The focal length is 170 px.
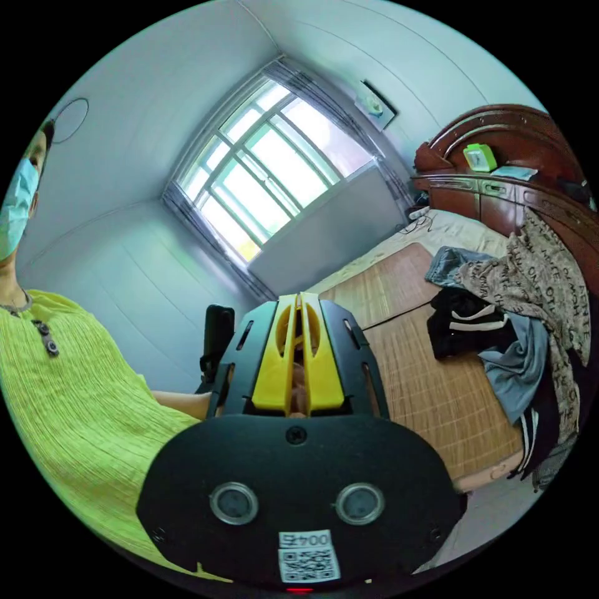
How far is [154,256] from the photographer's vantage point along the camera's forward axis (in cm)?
191.9

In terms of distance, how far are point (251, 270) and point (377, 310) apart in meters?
2.434

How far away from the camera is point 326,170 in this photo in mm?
1876

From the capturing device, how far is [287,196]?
217.5cm

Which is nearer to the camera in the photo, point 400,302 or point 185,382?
point 400,302

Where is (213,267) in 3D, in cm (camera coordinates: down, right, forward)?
(-63.6, -151.3, 276.2)

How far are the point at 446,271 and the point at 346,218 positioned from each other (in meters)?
1.643

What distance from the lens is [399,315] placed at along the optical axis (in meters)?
0.876

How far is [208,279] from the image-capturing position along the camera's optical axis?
2.608 metres

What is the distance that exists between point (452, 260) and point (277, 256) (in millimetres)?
2341

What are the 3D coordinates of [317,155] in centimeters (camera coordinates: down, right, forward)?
(-193.3, 21.5, 176.7)

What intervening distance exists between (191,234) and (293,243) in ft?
6.043

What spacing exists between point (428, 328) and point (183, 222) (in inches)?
139.41

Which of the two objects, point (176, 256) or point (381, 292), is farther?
point (176, 256)

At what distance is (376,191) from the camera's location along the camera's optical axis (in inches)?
70.14

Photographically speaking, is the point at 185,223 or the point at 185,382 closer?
the point at 185,382

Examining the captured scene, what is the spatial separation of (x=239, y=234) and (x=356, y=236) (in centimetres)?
187.3

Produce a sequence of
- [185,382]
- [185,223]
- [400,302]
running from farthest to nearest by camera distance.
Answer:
[185,223] > [185,382] > [400,302]

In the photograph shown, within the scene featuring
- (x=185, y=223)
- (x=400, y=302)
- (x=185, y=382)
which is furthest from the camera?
(x=185, y=223)

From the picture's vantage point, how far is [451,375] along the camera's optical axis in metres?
0.478

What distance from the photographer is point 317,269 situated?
263.6cm

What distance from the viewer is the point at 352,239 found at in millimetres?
2230

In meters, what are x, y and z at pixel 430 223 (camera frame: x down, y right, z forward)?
(-0.692, 1.100, 1.158)
